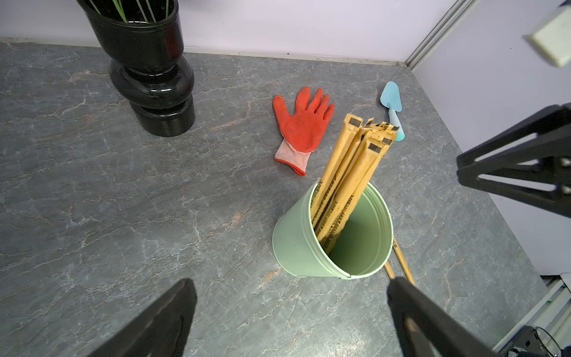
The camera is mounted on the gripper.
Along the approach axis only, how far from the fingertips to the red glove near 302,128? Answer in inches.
14.6 inches

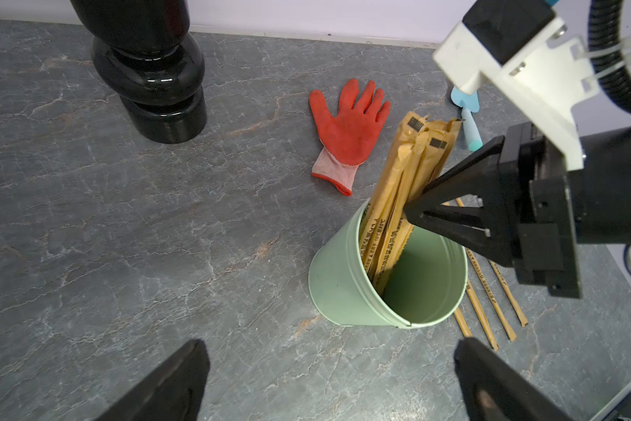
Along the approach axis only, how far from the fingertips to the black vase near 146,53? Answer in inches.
8.3 inches

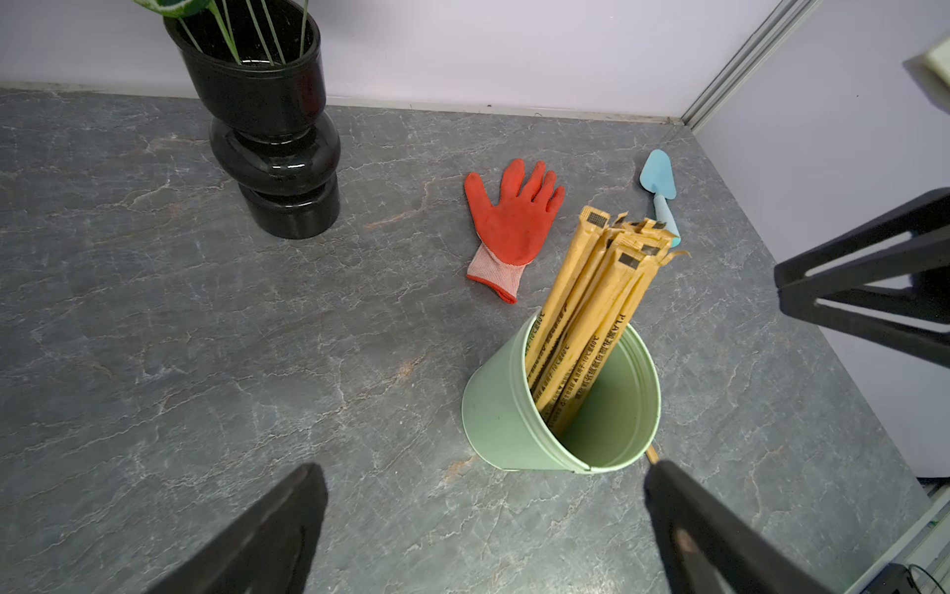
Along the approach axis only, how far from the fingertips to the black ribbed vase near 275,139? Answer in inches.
9.0 inches

